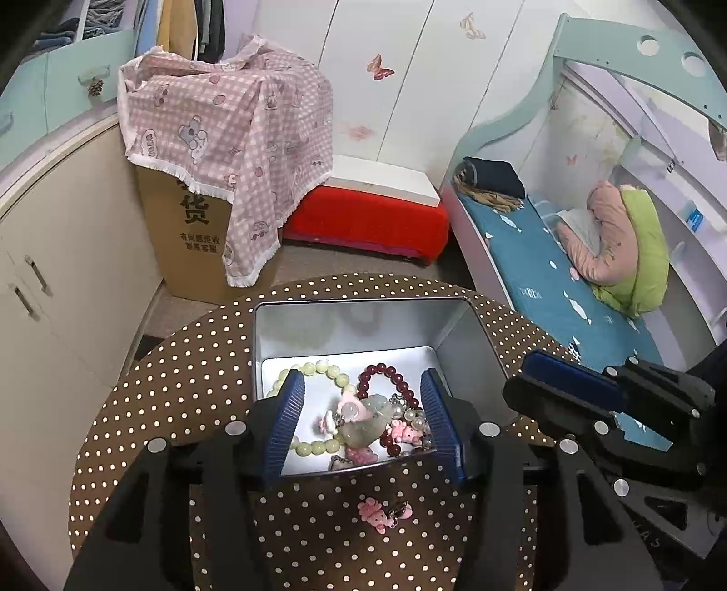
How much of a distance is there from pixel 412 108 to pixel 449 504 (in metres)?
1.462

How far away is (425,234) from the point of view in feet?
4.194

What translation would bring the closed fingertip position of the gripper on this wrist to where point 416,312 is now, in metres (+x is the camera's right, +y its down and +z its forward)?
(0.036, -0.030, 0.059)

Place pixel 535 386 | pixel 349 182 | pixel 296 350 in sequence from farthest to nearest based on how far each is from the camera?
pixel 349 182 → pixel 296 350 → pixel 535 386

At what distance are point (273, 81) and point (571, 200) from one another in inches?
72.60

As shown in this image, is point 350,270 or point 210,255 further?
point 350,270

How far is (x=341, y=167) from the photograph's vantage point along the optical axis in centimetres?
117.8

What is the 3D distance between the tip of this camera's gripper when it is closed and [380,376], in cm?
8.3

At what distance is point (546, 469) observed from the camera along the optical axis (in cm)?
5.9

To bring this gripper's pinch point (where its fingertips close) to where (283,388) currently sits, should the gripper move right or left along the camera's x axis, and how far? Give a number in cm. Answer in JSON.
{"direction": "left", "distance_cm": 3.1}

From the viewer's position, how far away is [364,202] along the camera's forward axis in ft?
3.742

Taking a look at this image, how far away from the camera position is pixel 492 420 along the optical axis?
0.159m

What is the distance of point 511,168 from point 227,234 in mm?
1329

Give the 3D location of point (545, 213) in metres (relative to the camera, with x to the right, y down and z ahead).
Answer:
(1.050, -0.528, 1.330)

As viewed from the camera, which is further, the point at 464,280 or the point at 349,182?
the point at 464,280

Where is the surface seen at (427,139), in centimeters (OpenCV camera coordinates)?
(32.1, -84.3, 123.7)

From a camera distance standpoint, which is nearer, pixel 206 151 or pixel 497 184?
pixel 206 151

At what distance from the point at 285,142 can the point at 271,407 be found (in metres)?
0.827

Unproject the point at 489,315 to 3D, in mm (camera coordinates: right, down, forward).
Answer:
(135, 11, 286)

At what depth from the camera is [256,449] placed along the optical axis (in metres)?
0.069

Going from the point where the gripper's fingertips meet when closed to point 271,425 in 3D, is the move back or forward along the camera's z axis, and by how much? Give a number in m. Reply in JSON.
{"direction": "back", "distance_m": 0.051}

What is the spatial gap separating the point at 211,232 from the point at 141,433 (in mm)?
789

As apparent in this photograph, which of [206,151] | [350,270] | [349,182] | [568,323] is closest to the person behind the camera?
[206,151]

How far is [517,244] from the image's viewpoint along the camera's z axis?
1029 millimetres

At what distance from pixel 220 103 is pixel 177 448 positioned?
2.266 ft

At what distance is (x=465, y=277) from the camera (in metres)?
1.483

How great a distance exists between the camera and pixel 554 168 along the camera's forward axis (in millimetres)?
1263
